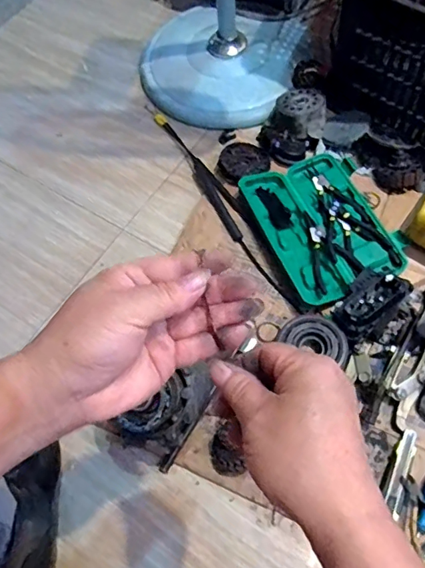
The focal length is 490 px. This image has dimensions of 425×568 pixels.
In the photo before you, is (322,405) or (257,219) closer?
(322,405)

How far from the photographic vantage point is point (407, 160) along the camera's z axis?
3.009 feet

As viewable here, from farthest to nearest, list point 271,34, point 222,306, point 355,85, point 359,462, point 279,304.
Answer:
point 271,34
point 355,85
point 279,304
point 222,306
point 359,462

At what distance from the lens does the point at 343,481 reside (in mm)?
240

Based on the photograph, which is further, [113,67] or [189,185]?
[113,67]

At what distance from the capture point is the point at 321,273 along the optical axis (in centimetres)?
85.6

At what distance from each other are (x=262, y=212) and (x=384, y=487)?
50.6 cm

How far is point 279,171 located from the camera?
0.982 metres

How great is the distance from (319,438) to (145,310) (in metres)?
0.120

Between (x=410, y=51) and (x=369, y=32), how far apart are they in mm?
84

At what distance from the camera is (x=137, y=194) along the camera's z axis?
101.7cm

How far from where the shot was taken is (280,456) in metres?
0.253

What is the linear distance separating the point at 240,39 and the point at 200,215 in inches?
17.48

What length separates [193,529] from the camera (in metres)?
0.725

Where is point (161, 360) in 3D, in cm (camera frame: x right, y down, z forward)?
(-3.3, 5.0, 32.2)

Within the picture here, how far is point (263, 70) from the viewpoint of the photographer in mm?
1080

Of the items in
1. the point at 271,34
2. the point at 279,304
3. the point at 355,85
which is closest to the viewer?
the point at 279,304

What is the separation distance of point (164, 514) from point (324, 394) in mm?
562

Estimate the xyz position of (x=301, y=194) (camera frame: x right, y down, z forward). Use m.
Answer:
(0.172, -0.172, 0.941)

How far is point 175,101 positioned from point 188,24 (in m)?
0.244

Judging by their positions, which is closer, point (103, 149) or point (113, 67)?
point (103, 149)

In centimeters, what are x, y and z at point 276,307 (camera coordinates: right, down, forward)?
(11.3, 4.1, 86.3)

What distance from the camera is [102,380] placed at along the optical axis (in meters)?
0.279
